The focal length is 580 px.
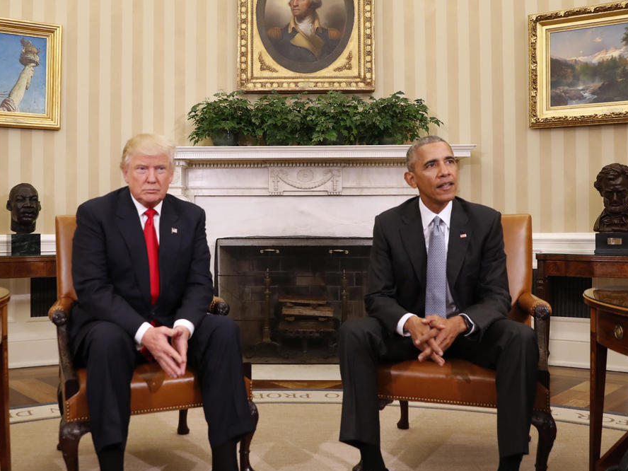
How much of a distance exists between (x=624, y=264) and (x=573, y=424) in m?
1.35

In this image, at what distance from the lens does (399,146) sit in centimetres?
446

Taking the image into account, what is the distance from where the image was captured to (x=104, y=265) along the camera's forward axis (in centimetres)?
238

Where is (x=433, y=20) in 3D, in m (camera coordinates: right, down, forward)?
(1.00, -1.81, 4.91)

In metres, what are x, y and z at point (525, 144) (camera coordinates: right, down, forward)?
(1.74, -0.75, 4.80)

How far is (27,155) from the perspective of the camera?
4698mm

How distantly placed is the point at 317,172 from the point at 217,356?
108 inches

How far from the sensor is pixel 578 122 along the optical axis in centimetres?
463

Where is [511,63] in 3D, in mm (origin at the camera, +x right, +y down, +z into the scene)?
(1632, -1421, 4833)

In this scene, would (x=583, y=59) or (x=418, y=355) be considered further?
(x=583, y=59)

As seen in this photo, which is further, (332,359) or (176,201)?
(332,359)

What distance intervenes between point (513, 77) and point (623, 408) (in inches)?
107

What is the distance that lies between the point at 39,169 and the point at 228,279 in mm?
1796

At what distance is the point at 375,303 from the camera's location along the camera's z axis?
2460 mm

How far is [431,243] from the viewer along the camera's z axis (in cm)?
253

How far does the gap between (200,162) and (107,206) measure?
7.57 ft

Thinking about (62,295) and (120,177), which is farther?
(120,177)

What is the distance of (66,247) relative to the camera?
268 centimetres

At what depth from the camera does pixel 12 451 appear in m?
2.72

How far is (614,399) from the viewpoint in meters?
3.66

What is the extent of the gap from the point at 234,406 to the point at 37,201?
9.68 feet
